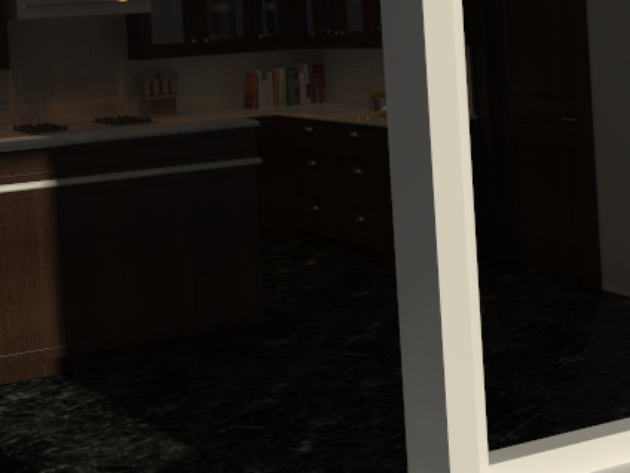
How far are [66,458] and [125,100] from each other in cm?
485

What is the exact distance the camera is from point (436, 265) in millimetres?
2426

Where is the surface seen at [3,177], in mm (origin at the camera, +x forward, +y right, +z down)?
(5901, -1399, -265)

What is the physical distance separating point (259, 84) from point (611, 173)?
3455mm

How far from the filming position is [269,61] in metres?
9.98

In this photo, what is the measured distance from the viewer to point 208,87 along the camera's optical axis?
9787 millimetres

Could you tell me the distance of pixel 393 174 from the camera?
2.52 metres

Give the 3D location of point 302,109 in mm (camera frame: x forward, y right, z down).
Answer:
(9447, -91, -917)

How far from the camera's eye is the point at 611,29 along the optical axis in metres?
6.87

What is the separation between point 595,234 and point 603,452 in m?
4.62

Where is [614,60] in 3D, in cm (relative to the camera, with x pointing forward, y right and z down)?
(689, 158, -93)

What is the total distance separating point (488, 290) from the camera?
7425 mm

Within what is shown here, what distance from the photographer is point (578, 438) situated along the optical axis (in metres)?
2.72

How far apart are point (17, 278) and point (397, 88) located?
3.87m

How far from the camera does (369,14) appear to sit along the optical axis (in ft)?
28.2

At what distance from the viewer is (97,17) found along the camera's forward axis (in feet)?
30.6
